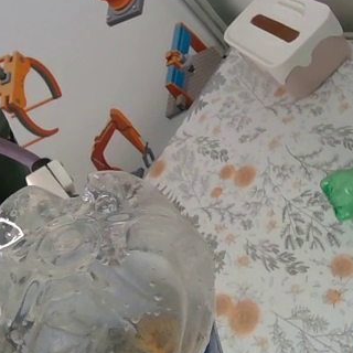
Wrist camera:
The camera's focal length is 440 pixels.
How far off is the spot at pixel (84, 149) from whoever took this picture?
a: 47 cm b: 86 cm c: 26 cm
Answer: b
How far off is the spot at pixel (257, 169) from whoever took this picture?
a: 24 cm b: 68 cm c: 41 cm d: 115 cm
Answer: b
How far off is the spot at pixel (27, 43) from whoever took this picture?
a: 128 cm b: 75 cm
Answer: b
